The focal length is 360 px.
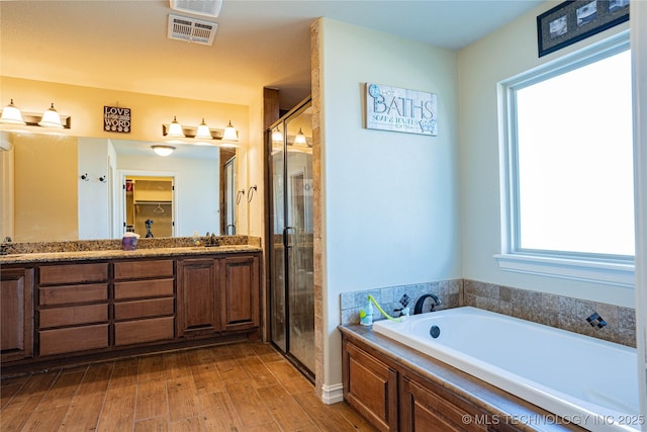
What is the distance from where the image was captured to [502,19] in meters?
2.40

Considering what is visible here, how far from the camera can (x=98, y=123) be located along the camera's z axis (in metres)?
3.47

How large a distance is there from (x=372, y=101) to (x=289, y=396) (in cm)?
205

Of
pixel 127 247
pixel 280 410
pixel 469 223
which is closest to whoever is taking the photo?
pixel 280 410

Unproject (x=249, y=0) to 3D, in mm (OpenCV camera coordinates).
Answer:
(-442, -1281, 2166)

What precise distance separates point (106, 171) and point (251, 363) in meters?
2.28

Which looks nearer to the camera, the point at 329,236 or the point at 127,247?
the point at 329,236

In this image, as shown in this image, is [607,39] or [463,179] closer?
[607,39]

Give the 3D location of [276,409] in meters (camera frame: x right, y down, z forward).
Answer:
(-0.29, 1.20, 2.26)

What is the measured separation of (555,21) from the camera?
2150mm

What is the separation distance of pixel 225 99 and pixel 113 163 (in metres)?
1.29

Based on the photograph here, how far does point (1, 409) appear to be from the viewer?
2.29 m

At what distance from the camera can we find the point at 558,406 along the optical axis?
1.25 metres

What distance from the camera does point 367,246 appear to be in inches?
96.7

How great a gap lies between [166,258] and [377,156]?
2.07 meters

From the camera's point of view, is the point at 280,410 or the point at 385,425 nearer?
the point at 385,425

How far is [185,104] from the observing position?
381cm

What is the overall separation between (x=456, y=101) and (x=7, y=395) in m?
3.85

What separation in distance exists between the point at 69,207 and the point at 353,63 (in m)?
2.86

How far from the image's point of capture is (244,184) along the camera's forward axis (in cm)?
398

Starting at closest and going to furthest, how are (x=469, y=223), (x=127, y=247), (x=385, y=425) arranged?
1. (x=385, y=425)
2. (x=469, y=223)
3. (x=127, y=247)

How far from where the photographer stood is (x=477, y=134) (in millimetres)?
2707

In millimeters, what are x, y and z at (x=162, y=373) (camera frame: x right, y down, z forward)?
(-1257, 1230, 2838)
